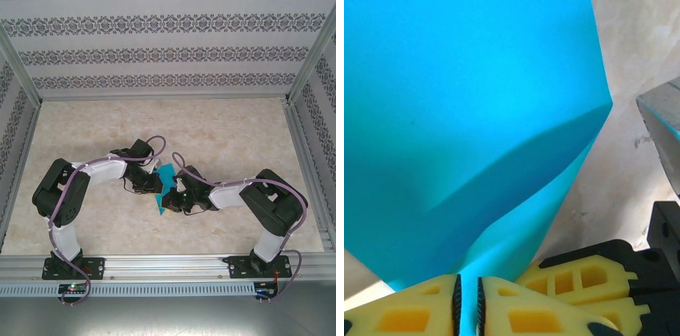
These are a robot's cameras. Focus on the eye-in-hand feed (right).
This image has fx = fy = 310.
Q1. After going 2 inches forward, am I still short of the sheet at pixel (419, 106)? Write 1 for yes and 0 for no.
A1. 0

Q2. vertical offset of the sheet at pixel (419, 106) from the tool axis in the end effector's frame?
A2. Up by 2.1 inches

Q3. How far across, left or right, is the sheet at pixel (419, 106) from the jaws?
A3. Left by 0.6 inches

